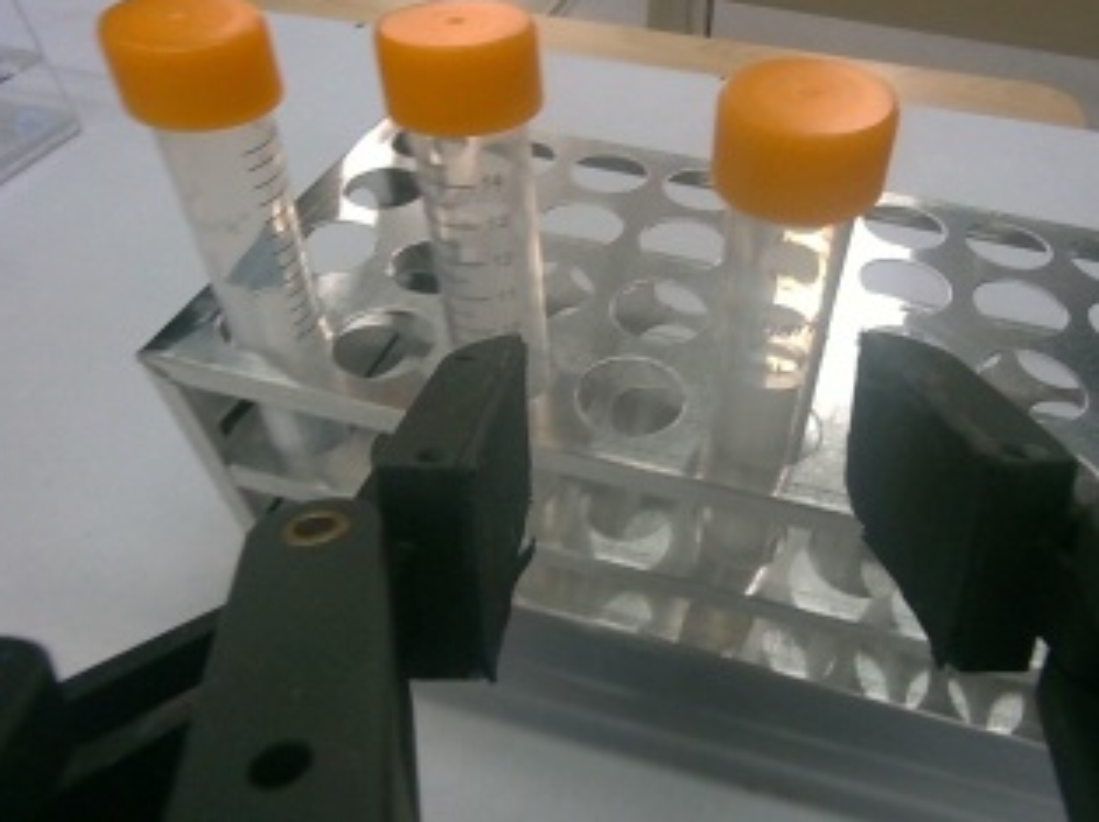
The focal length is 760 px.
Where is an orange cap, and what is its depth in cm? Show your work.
Pixel: (187, 43)
Edges: (117, 78), (266, 41)
Size in the image = √((266 − 117)² + (78 − 41)²) = 154 px
True size ≈ 1.9 cm
Distance = focal length × true size / size in the image = 760 × 1.9 / 154 = 9.4 cm
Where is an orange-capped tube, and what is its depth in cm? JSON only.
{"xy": [453, 43], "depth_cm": 9.2}
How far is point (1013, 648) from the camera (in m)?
0.08
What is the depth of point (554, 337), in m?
0.14
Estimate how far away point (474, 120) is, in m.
0.10
